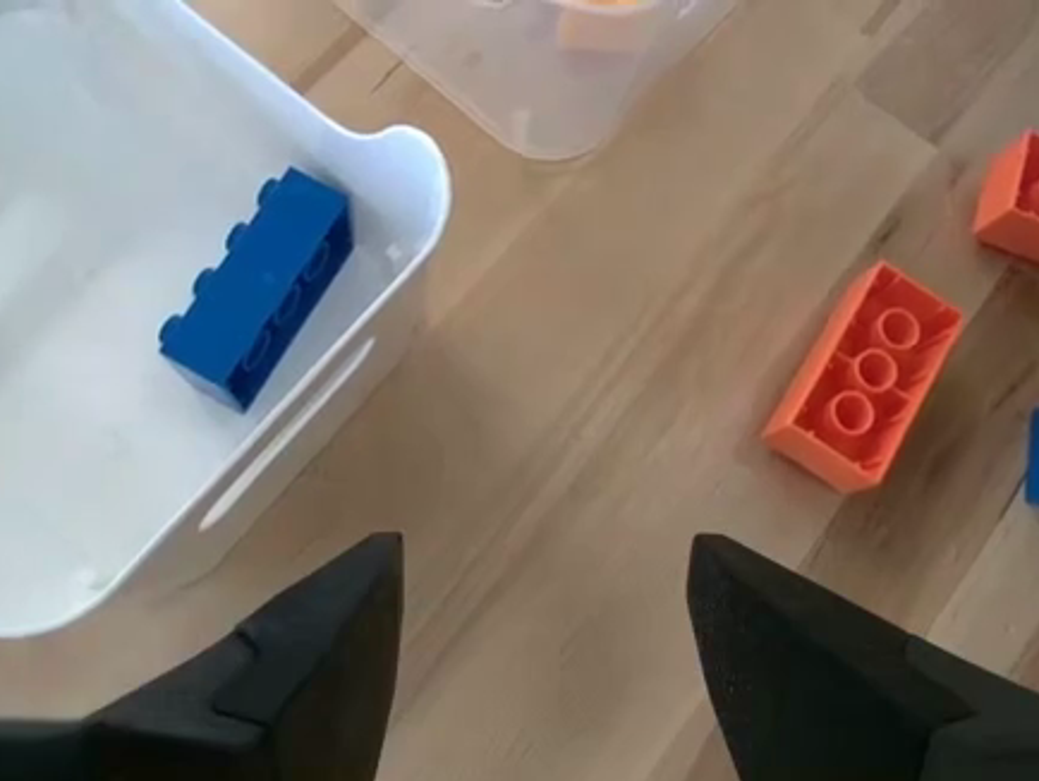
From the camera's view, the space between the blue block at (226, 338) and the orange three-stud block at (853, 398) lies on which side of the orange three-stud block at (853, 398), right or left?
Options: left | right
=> left
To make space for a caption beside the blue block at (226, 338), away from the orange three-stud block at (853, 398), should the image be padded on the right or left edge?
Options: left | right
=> left
